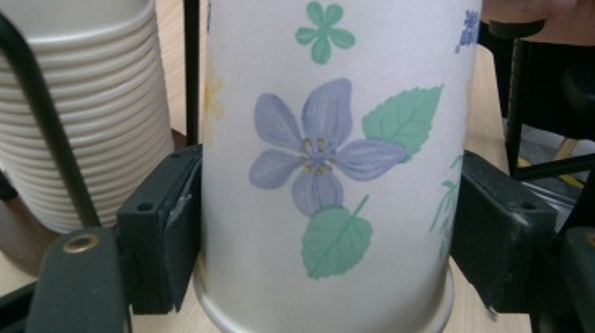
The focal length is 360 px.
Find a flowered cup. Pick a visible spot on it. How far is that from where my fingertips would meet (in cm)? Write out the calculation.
Where the fingertips would meet: pixel (315, 169), depth ≈ 11.4 cm
Flowered cup: pixel (344, 30), depth ≈ 4.8 cm
Forward = object depth - fingertip depth = 4.8 - 11.4 = -6.6 cm
Right of the fingertips ≈ -0.1 cm
Down from the fingertips ≈ -2.3 cm
Straight-line distance = sqrt(forward^2 + right^2 + down^2) = sqrt((-6.6)^2 + (-0.1)^2 + (-2.3)^2) = 7.0 cm
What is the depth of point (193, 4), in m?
0.140
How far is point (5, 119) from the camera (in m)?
0.119
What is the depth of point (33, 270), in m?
0.154
